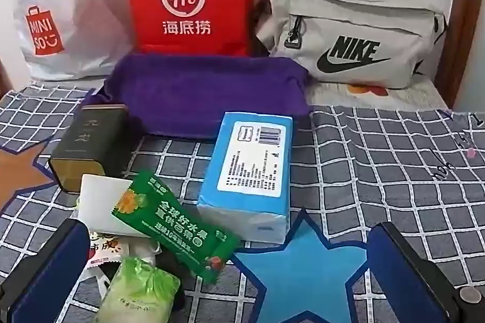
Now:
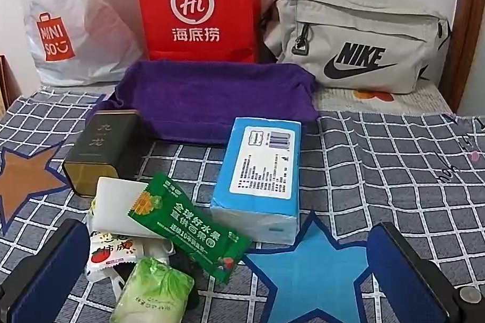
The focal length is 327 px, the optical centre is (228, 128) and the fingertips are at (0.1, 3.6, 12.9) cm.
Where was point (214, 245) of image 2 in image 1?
[201, 244]
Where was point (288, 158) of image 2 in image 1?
[278, 154]
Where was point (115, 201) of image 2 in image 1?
[99, 199]
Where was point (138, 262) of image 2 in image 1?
[122, 261]
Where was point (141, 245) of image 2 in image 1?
[126, 244]
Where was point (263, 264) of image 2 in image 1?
[252, 263]
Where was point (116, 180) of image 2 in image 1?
[100, 177]
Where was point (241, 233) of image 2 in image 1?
[229, 232]
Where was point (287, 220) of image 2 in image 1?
[276, 218]
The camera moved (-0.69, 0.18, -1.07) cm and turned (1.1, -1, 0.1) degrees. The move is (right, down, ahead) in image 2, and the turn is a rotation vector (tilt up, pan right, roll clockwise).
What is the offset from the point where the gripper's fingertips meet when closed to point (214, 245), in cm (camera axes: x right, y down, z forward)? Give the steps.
Match in image 1: (201, 244)
Lens distortion: small
With the camera's turn undone = (201, 244) rotated by (-1.1, 1, -0.1) degrees = (207, 251)
Shift in x = 207 - 214 = -7 px, too small to triangulate
Depth ~ 31.2 cm
Right of the camera ~ -1.5 cm
Down from the camera ~ 11.7 cm
From the fingertips = (right, down, depth) - fingertips = (-1.5, 11.7, 31.2) - (0.1, 3.6, 12.9) = (-1.6, 8.1, 18.3) cm
Would the fingertips close on that exact spot? no
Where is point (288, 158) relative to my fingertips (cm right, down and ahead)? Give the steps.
Match in image 1: (278, 154)
Lens distortion: small
With the camera's turn undone = (278, 154) rotated by (-1.1, 1, -0.1) degrees = (284, 160)
Shift in x = 284 - 288 = -4 px, too small to triangulate
Depth ~ 37.0 cm
Right of the camera = (x - centre x) * depth / focal length = (288 - 228) * 37.0 / 327 = 6.8 cm
Down from the camera = (y - centre y) * depth / focal length = (158 - 128) * 37.0 / 327 = 3.4 cm
From the fingertips = (right, down, depth) - fingertips = (6.8, 3.4, 37.0) - (0.1, 3.6, 12.9) = (6.7, -0.2, 24.1) cm
Would the fingertips close on that exact spot? no
